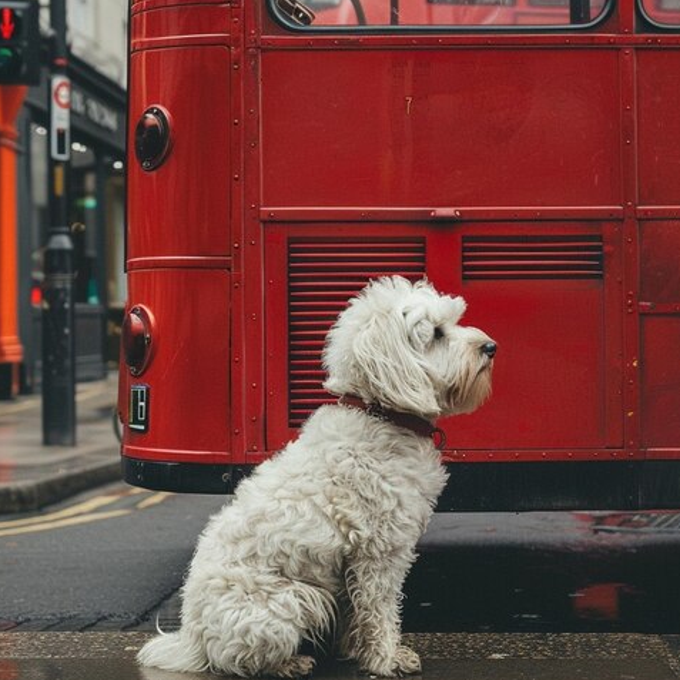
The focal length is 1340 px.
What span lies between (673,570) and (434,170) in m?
2.67

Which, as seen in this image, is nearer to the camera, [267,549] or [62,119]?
[267,549]

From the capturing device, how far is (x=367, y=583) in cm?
450

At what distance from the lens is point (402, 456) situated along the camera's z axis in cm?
451

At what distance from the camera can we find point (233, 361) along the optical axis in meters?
5.44

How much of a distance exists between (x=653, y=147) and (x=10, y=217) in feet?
43.0

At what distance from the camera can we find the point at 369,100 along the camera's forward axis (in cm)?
540

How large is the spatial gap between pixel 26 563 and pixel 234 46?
10.6 feet

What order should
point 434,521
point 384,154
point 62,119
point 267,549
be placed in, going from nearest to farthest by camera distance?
point 267,549 < point 384,154 < point 434,521 < point 62,119

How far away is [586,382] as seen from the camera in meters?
5.40

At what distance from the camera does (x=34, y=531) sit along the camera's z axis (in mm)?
8440

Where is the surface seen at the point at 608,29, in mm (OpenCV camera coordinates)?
(1084, -1257, 5386)

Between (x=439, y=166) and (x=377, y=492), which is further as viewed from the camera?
(x=439, y=166)

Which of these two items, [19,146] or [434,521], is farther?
[19,146]

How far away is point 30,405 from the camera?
16.4m

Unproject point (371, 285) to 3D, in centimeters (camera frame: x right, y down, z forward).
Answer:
(11, -18, 449)

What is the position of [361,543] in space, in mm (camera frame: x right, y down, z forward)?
(71, 674, 4457)

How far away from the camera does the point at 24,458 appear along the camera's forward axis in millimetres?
11001

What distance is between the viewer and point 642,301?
212 inches

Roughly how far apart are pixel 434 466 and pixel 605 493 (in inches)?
42.9

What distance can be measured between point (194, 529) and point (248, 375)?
307cm

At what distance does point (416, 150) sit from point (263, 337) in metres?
0.98

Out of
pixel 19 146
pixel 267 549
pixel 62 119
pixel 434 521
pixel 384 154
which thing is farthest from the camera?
pixel 19 146
